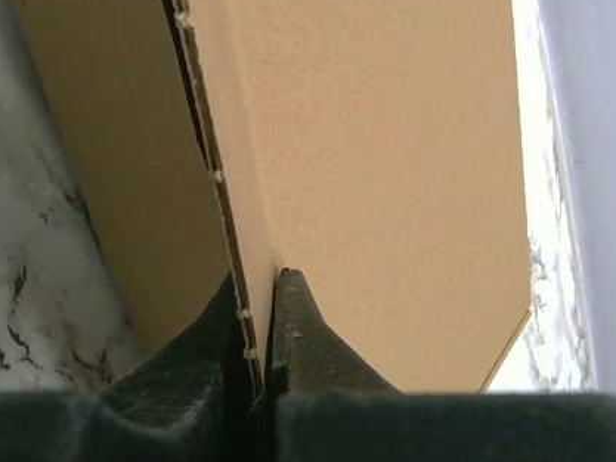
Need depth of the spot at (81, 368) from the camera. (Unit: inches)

Approximately 7.8 inches.

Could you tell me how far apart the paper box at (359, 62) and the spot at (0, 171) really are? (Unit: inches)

Looks like 4.3 inches.

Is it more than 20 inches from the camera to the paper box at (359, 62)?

no

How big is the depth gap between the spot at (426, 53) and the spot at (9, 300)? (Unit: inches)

1.8 inches more distance.

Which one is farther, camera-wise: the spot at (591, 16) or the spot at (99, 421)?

The spot at (591, 16) is further away.

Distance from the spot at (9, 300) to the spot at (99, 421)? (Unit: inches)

Around 6.2 inches.

